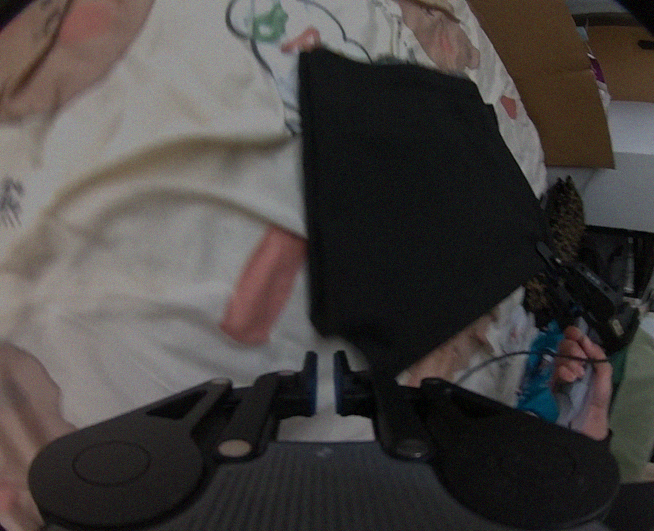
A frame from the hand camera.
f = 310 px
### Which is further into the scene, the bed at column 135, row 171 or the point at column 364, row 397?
The bed at column 135, row 171 is farther.

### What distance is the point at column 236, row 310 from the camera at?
About 7.0 inches from the camera.

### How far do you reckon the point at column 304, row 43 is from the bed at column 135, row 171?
Looks like 6.1 inches.

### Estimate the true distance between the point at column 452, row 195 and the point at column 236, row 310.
It comes to 9.0 inches.

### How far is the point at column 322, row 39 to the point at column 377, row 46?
Roughly 3.0 inches in a straight line.

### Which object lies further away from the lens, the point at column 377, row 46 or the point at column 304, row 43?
It's the point at column 377, row 46.

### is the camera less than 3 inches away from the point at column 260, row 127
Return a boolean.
false

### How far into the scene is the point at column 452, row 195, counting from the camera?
The depth is 10.7 inches.

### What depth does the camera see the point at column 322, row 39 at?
7.1 inches or so.

